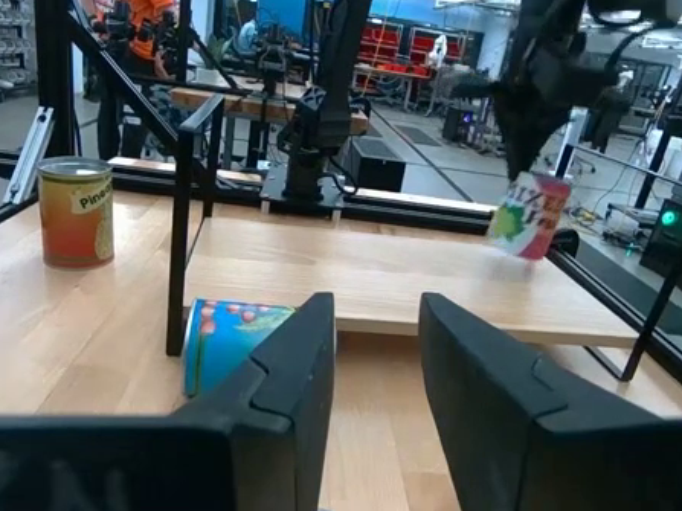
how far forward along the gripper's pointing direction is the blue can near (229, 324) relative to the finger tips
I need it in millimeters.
Around 194 millimeters

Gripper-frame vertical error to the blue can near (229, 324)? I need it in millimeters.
Down: 112 millimeters

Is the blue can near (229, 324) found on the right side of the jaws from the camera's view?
No

